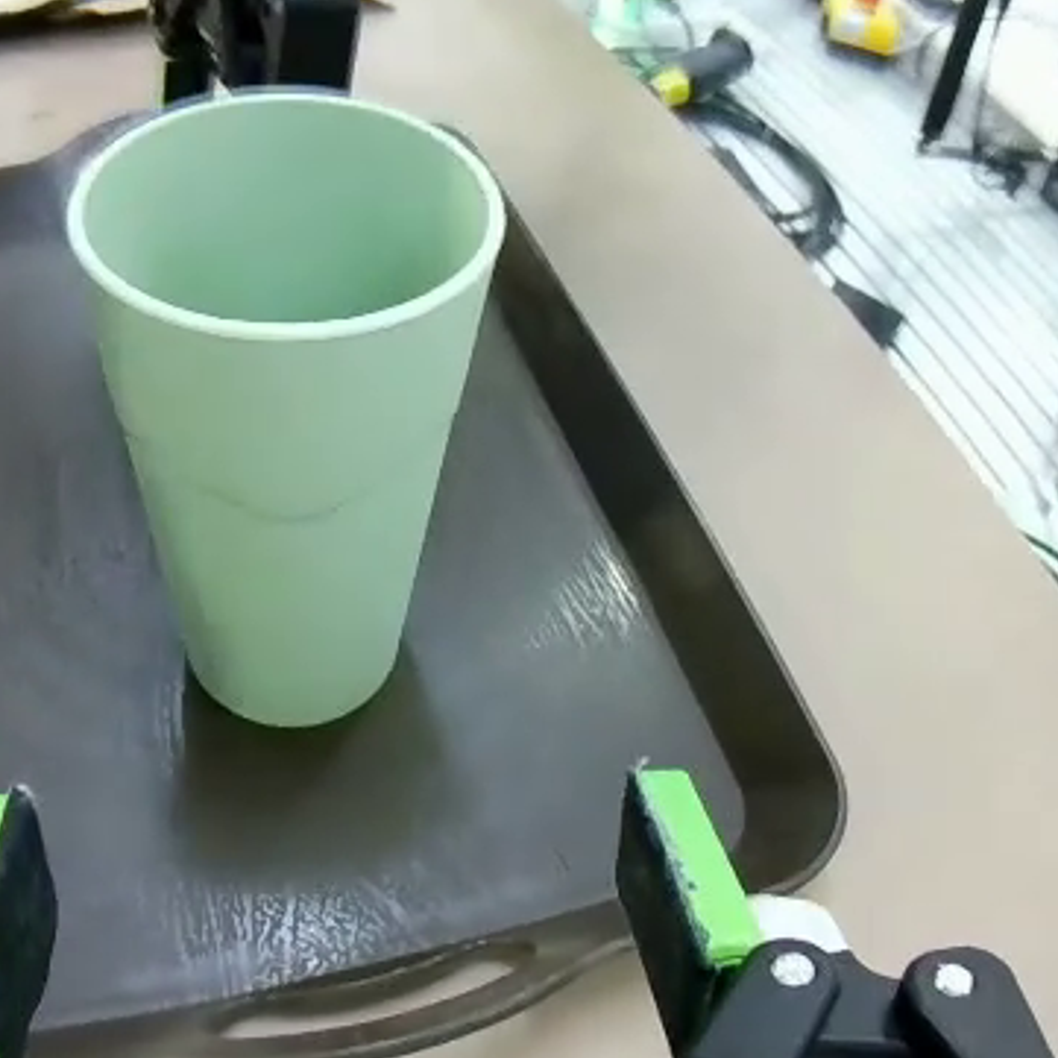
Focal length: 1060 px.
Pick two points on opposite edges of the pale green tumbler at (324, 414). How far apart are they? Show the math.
Physical size ≈ 7.4 cm
Endpoints: (105, 360), (443, 444)
Size in pixels = √((443 − 105)² + (444 − 360)²) = 348 px
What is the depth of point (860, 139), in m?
0.91
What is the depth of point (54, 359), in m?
0.41
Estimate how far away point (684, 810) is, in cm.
12.1
